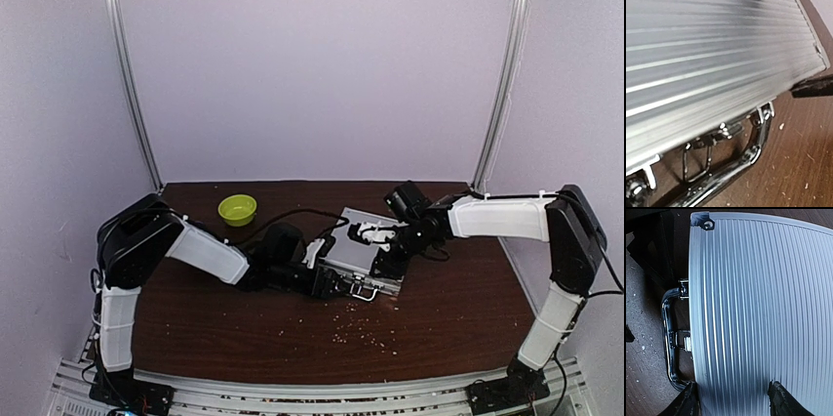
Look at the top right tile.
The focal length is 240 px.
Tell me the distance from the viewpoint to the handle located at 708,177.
13.0 cm

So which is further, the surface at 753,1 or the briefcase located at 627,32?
the surface at 753,1

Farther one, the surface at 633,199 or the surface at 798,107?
the surface at 798,107

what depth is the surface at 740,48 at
8.8 cm

